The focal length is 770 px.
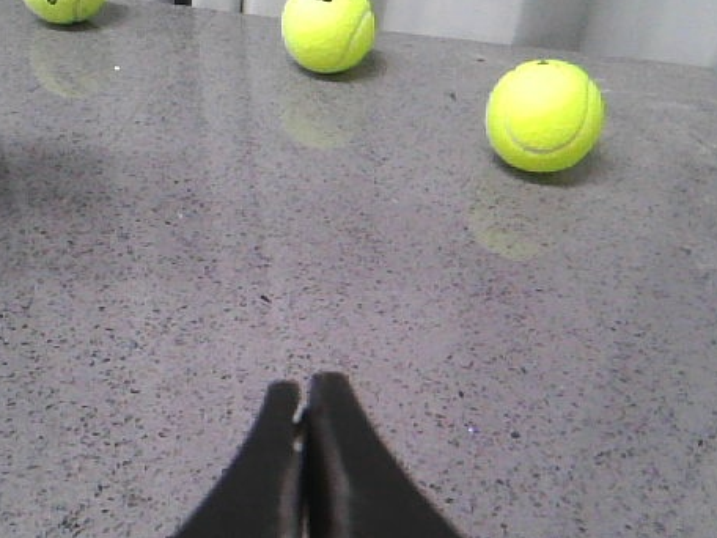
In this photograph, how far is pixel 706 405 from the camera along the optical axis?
1.125 ft

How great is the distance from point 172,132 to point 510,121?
0.681ft

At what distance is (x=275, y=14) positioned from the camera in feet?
2.14

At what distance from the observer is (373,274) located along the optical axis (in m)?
0.39

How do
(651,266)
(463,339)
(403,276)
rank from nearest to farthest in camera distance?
(463,339)
(403,276)
(651,266)

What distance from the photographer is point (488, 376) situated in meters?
0.34

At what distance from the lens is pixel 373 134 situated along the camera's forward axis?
504 mm

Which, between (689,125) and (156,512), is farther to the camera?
(689,125)

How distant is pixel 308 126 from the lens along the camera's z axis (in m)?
0.51

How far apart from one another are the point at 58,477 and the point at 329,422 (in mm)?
214

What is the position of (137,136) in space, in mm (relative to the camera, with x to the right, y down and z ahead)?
(-138, -83, 472)

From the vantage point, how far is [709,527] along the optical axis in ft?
0.96

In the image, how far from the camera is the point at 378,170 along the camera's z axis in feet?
1.54

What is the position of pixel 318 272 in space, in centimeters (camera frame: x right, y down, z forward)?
(-2.0, 0.2, 38.4)

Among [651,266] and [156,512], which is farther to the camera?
[651,266]

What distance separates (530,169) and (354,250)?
0.13 metres

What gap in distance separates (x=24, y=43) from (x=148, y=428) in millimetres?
393

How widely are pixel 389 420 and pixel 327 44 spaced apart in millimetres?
313

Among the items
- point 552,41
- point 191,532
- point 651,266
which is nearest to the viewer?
point 191,532

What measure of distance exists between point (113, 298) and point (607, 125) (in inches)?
14.31

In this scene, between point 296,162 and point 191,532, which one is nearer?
point 191,532

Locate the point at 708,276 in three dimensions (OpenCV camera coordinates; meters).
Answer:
(0.180, 0.003, 0.418)

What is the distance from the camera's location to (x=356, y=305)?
14.48 inches
